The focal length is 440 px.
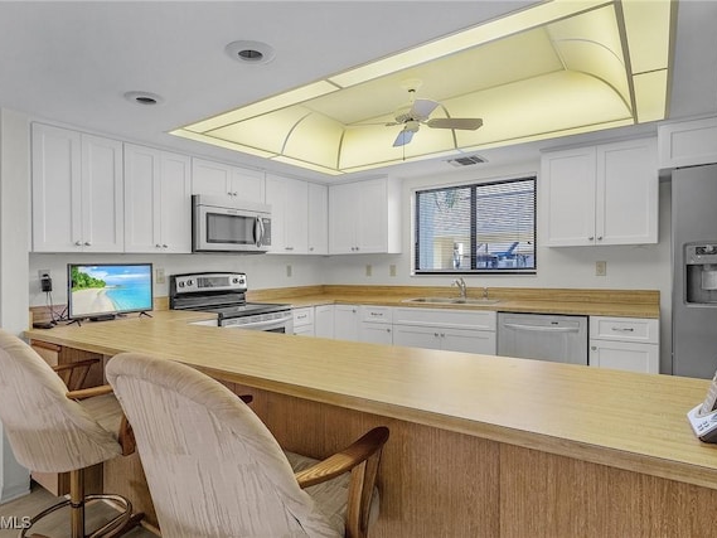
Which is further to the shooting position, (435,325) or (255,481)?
(435,325)

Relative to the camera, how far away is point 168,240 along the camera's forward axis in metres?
3.42

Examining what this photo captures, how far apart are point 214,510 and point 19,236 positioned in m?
2.36

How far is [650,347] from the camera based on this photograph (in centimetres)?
312

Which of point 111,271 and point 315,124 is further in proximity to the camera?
point 315,124

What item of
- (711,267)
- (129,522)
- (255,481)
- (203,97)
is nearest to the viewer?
(255,481)

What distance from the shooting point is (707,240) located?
2764 mm

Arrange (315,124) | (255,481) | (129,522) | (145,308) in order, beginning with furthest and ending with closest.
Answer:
(315,124)
(145,308)
(129,522)
(255,481)

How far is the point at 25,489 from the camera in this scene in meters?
2.49

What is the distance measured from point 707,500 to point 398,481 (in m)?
0.73

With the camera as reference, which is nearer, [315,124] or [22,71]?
[22,71]

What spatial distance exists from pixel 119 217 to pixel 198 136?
814 mm

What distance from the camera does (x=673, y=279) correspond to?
2870 millimetres

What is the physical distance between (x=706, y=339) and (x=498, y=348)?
1341 millimetres

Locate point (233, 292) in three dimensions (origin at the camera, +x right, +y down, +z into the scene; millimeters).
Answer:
(-1209, 232, 4213)

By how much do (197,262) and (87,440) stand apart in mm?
2621

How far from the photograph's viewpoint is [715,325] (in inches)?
108

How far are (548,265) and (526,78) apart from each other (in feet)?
5.39

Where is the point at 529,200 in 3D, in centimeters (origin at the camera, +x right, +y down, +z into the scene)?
(161, -64, 418)

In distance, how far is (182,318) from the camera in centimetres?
316

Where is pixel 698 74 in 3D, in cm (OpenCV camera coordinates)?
(170, -97, 223)

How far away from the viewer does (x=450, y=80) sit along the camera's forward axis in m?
3.20

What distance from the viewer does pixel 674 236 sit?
113 inches
